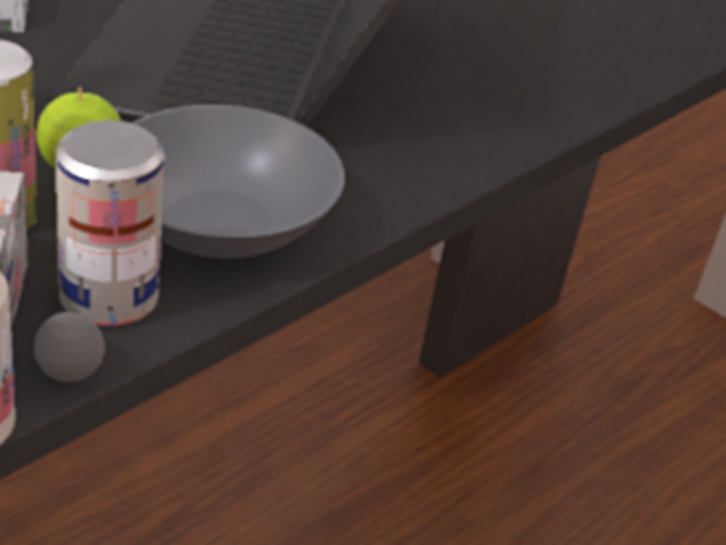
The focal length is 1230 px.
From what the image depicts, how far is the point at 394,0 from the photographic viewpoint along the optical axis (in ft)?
2.945

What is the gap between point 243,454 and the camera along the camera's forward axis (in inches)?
79.39

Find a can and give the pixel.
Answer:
(110, 221)

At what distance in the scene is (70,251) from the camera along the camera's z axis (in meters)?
0.758

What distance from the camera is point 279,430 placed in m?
2.072

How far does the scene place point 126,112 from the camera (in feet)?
3.243

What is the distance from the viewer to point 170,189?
3.000 ft

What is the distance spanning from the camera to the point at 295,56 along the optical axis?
1093 millimetres
